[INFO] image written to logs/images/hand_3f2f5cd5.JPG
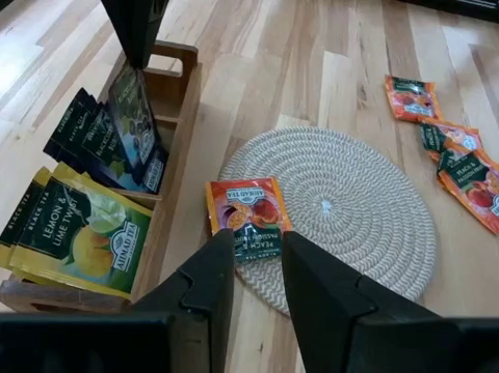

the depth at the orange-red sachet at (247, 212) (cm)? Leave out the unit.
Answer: 28.0
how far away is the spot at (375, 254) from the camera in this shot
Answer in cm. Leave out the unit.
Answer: 28.6
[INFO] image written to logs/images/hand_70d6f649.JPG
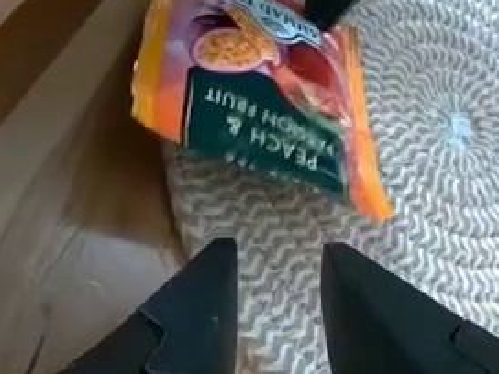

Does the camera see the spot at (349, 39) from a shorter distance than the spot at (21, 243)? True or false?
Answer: False.
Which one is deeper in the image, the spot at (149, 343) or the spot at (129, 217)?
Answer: spot at (129, 217)
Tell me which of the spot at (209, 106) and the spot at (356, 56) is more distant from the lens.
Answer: spot at (356, 56)
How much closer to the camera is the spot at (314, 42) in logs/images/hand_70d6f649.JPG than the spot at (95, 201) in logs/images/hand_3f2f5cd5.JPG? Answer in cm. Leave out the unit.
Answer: 4.5
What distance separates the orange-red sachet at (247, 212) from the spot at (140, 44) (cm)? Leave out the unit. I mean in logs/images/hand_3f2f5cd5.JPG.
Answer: 14.9
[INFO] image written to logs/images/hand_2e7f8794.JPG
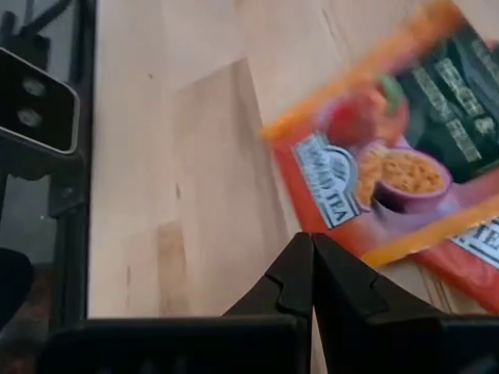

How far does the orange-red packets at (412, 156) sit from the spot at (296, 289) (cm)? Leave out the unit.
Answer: 5.9
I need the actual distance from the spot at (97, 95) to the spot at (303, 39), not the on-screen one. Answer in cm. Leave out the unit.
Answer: 12.3
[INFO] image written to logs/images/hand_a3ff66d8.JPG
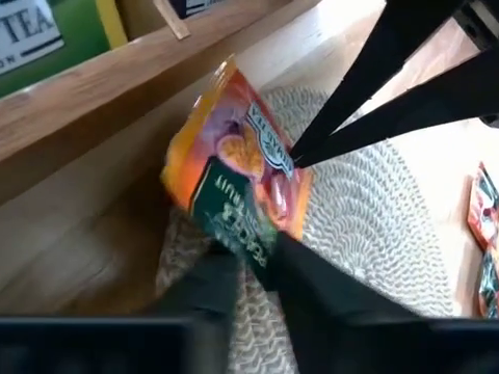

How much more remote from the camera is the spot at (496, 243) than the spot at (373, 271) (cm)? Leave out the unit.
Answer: 12.1
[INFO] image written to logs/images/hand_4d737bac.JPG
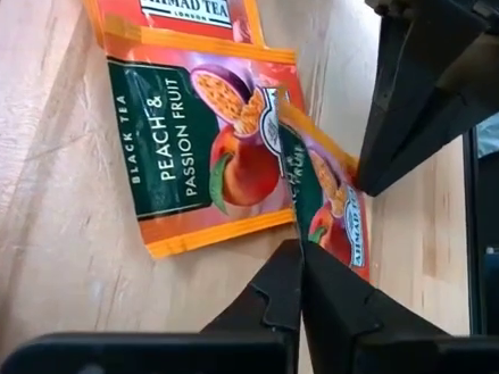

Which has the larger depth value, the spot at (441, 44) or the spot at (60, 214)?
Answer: spot at (441, 44)
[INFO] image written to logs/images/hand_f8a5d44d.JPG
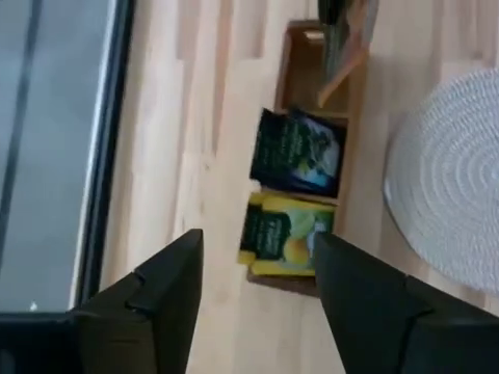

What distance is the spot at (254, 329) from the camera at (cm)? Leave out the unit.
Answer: 35.1
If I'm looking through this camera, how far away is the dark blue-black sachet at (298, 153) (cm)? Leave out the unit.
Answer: 29.8
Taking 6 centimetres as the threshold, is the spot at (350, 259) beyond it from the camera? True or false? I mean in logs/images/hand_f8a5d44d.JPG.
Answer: True.
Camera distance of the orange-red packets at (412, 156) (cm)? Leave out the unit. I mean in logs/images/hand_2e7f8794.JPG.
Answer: 9.8
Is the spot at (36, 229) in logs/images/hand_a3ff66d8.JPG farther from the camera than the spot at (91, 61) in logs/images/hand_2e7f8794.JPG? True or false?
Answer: False.
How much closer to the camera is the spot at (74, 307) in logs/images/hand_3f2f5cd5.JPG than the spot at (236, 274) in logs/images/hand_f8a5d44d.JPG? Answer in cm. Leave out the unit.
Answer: 18.8
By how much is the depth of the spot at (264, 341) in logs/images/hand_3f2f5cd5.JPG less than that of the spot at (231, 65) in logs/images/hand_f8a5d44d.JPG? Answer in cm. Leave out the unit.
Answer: 16.0
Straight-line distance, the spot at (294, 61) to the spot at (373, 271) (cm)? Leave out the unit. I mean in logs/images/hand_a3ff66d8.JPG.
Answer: 11.6
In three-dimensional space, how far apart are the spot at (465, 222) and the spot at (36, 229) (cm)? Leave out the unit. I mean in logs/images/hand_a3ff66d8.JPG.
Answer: 29.7
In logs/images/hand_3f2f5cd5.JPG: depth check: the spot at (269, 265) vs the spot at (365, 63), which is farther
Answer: spot at (365, 63)
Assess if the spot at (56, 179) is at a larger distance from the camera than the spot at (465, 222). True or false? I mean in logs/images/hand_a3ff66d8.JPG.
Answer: False.
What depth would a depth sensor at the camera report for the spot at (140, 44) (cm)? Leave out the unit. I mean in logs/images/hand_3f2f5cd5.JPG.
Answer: 22.6
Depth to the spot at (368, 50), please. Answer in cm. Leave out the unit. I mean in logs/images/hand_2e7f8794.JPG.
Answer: 13.1
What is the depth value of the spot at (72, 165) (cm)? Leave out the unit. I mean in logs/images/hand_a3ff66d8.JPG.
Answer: 9.7
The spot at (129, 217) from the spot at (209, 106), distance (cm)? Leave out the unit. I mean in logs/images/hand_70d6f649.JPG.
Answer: 3.3
